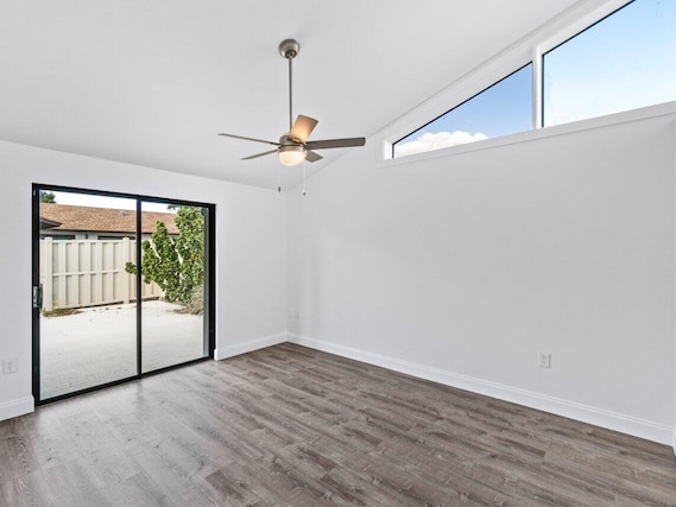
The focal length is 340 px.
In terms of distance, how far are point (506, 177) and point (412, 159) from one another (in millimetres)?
1024

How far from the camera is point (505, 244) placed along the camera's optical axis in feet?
11.0

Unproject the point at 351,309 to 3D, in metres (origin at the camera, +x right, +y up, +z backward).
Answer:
(0.16, -0.74, -4.53)

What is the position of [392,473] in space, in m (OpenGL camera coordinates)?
(0.35, -1.44, -2.24)

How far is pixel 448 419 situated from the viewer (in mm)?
2950

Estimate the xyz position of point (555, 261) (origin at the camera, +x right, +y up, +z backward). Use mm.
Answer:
(1912, -75, -3101)

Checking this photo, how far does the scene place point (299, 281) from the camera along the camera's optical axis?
512 cm

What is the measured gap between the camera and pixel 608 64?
3.01 meters

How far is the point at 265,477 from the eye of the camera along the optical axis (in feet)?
7.06

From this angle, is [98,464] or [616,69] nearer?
[98,464]

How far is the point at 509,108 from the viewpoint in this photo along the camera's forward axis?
3.46 m

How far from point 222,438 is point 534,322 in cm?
286

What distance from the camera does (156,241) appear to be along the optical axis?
12.5 ft

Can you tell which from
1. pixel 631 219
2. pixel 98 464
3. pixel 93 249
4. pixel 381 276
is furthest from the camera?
pixel 381 276

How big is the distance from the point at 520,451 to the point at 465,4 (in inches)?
131

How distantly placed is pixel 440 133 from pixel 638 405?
3.04 meters

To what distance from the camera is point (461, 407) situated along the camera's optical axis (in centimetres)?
317

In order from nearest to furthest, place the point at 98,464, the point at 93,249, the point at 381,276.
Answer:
the point at 98,464, the point at 93,249, the point at 381,276

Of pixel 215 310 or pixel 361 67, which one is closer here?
pixel 361 67

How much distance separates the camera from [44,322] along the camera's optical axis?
9.99 feet

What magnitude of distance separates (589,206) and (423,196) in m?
1.49

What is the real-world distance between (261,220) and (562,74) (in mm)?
3778

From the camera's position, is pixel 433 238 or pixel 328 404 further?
pixel 433 238
